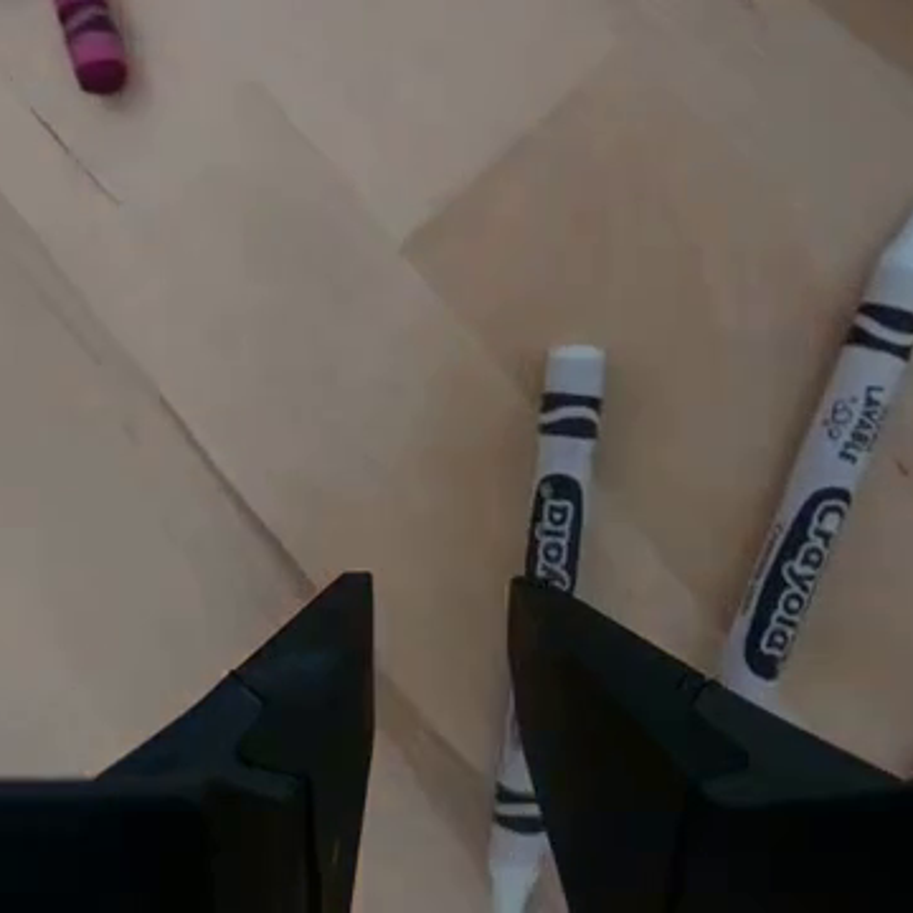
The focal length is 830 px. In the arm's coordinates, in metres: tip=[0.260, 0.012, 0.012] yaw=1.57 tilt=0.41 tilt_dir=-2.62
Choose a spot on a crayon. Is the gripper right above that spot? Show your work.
Crayon: pixel (833, 457)
Going straight down, the gripper lands at: (467, 576)
Error right in the picture ~ 0.052 m
Error up in the picture ~ 0.019 m
Picture right, in the arm's axes = (cos(yaw), sin(yaw)) = (cos(1.57), sin(1.57)) = (0.001, 1.000)
Picture up, in the arm's axes = (-sin(yaw), cos(yaw)) = (-1.000, 0.001)
Move = error right * picture right + error up * picture up = 0.052 * (0.001, 1.000) + 0.019 * (-1.000, 0.001) = (-0.019, 0.052) m
Target = tip + move = (0.260, 0.012) + (-0.019, 0.052) = (0.241, 0.064) m
Length of the move = sqrt((-0.019)**2 + 0.052**2) = 0.055 m
Lined up (within 0.02 m)? 0.055 >= 0.02, so no
